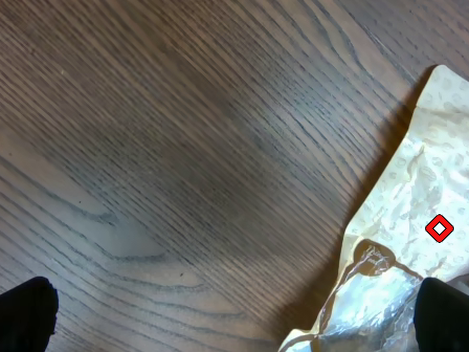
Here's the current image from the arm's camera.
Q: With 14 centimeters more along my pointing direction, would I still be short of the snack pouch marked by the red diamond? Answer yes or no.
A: No
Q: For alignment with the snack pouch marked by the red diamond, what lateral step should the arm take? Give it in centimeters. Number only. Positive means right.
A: 10.9
